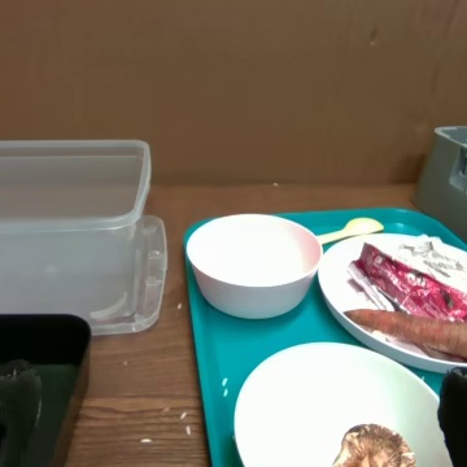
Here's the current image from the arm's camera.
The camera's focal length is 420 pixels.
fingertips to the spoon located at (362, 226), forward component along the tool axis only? ~0.369 m
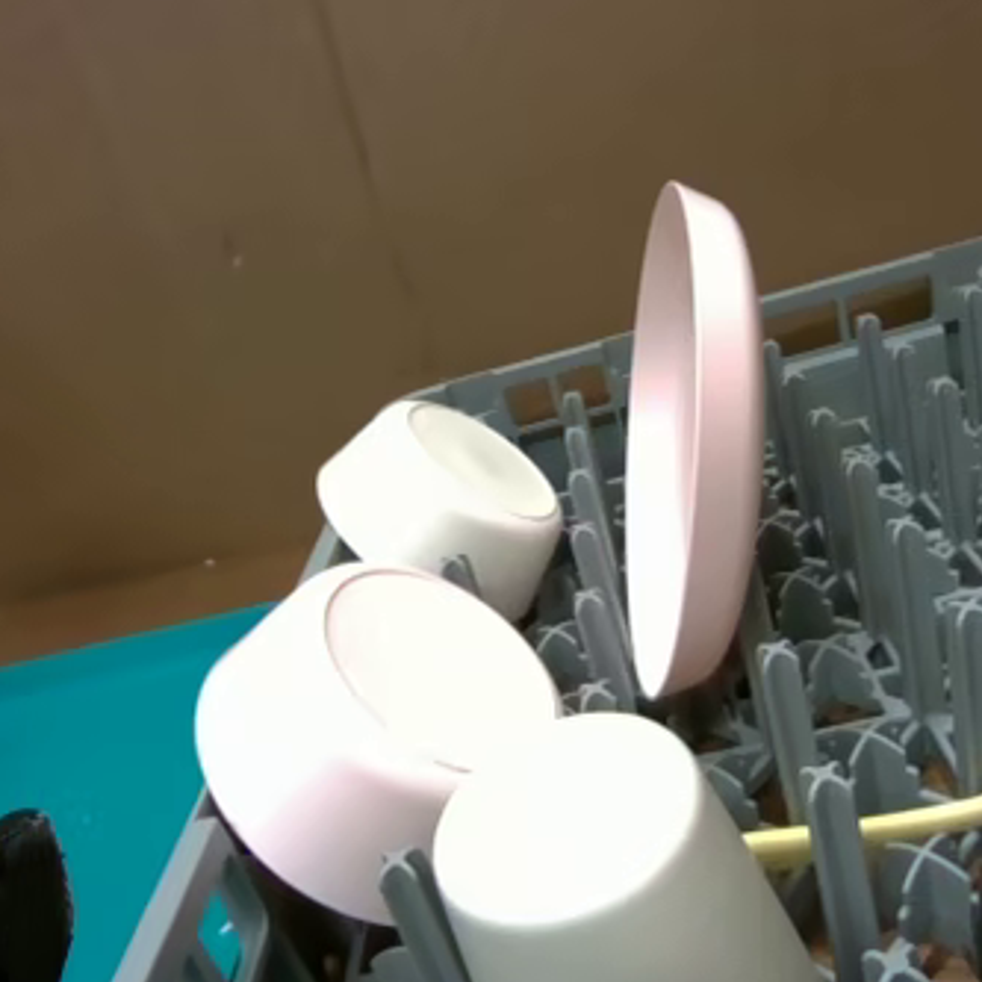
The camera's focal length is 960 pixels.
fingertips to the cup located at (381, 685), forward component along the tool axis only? ~0.159 m
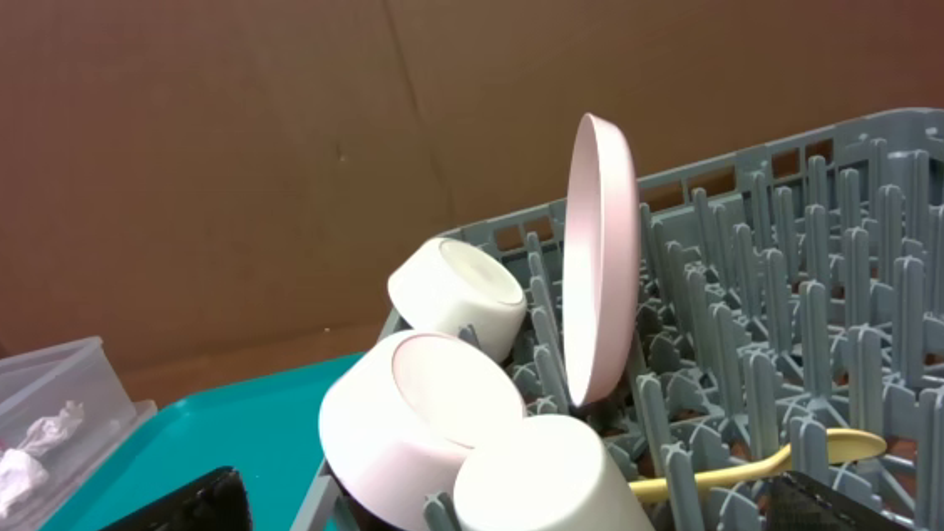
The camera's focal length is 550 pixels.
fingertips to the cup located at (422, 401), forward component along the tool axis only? ~0.157 m
